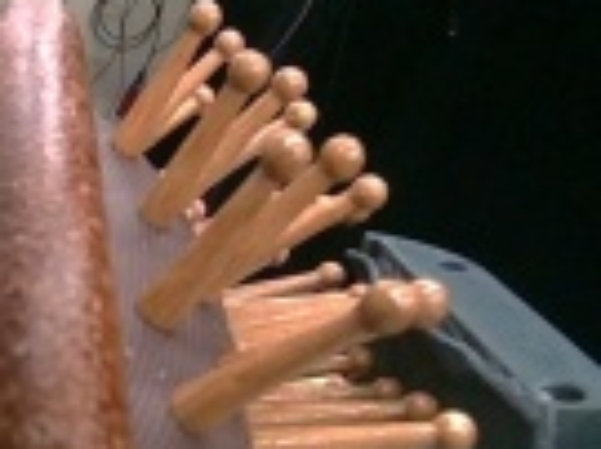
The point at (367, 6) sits 4.7 feet from the camera.
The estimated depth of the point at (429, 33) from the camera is 4.9 feet.
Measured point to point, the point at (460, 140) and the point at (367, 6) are 0.8 feet apart.
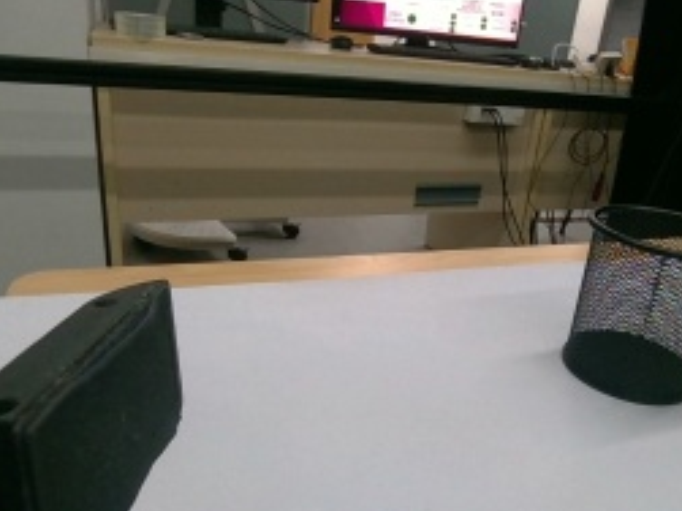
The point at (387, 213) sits 5.4 feet from the camera.
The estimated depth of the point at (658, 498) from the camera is 0.9 feet.
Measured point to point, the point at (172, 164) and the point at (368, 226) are 3.8 feet apart.
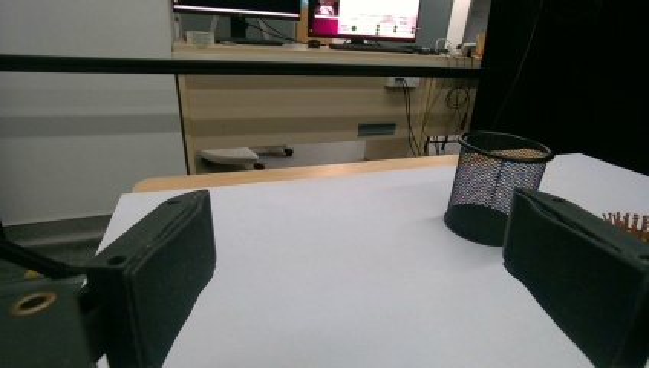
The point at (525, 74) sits 4.5 feet from the camera.
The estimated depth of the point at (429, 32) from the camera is 15.8 feet.
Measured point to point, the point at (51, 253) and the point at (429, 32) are 16.5 feet apart.
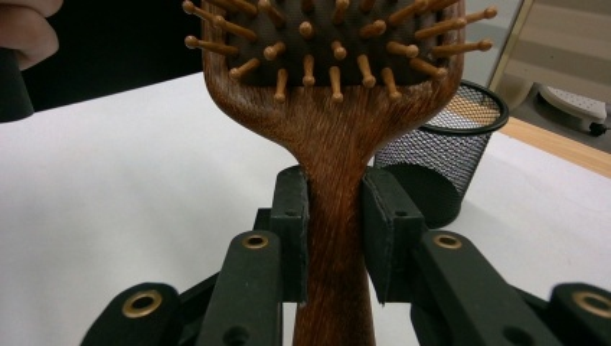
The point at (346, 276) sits 0.3 feet from the camera.
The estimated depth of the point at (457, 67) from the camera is 0.3 feet.
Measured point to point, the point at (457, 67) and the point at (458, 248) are 0.2 feet apart.
